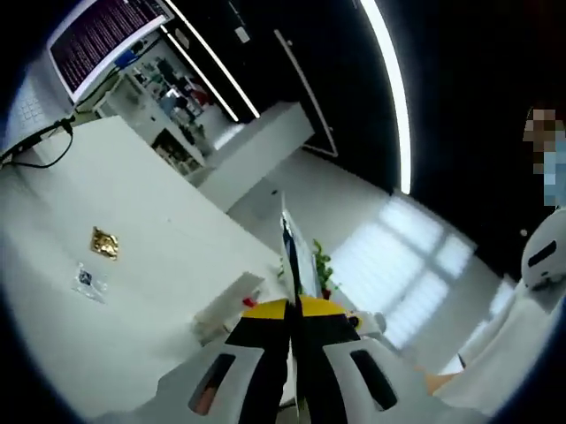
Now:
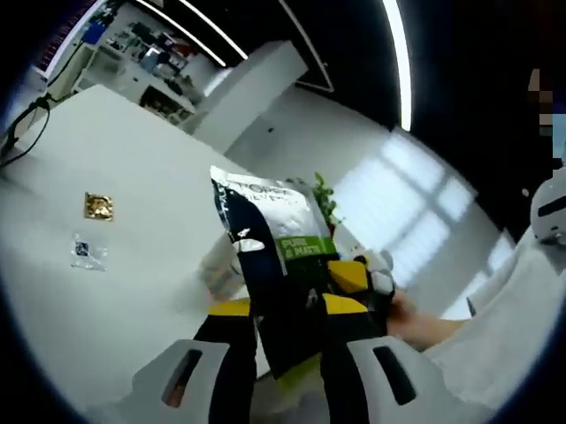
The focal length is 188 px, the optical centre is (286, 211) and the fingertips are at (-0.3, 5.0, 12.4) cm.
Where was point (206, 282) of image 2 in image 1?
[197, 335]
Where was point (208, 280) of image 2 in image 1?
[199, 333]
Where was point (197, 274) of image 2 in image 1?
[190, 326]
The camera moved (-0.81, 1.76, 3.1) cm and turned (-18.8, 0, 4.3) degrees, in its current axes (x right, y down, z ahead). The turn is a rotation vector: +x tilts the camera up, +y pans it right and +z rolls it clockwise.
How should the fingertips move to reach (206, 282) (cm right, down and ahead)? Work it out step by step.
Same point in image 1: (197, 335)
Lens distortion: too large to triangulate
Estimated depth ~ 31.2 cm
Right of the camera ~ -15.1 cm
Down from the camera ~ 13.4 cm
Offset = (right, down, depth) - fingertips = (-15.1, 13.4, 31.2) - (-0.3, 5.0, 12.4) = (-14.8, 8.4, 18.8) cm
Between the fingers? no
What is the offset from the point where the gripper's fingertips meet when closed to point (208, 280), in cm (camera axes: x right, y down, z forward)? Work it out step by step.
Same point in image 1: (199, 333)
Lens distortion: too large to triangulate
Estimated depth ~ 31.1 cm
Right of the camera ~ -14.6 cm
Down from the camera ~ 12.9 cm
Offset = (right, down, depth) - fingertips = (-14.6, 12.9, 31.1) - (-0.3, 5.0, 12.4) = (-14.3, 7.9, 18.7) cm
Between the fingers? no
